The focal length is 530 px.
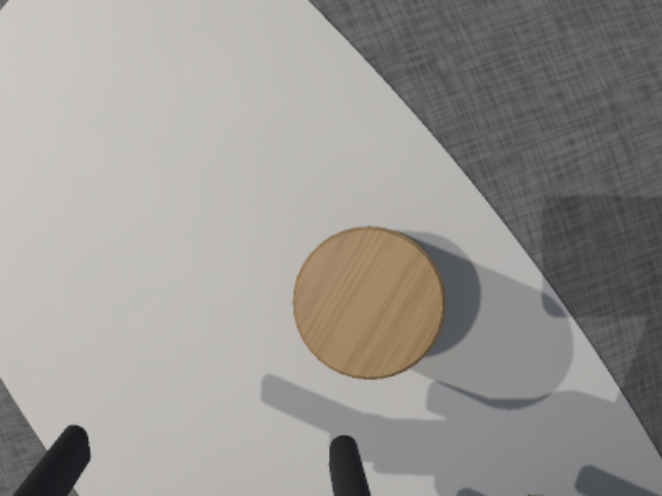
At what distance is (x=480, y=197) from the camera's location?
19.6 centimetres

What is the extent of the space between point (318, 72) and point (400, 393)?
13.1 cm

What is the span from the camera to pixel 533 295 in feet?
0.635

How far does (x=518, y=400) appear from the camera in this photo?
195mm

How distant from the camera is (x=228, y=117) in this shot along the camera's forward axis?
0.212 m

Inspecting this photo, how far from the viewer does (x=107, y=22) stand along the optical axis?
222 millimetres

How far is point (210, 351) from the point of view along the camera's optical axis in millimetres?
216

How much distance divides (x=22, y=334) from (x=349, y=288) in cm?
18.0

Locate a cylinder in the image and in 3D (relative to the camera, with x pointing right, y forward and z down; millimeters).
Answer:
[369,303], at (11, 157, 16)

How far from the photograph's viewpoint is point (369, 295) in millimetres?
157

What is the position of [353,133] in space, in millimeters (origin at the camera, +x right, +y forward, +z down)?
(9, 204, -45)

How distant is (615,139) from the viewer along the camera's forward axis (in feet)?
0.617

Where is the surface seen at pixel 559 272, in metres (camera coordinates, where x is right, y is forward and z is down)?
(0.088, 0.193, 0.009)

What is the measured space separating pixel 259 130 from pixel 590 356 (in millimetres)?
160

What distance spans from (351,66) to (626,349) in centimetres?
15.7
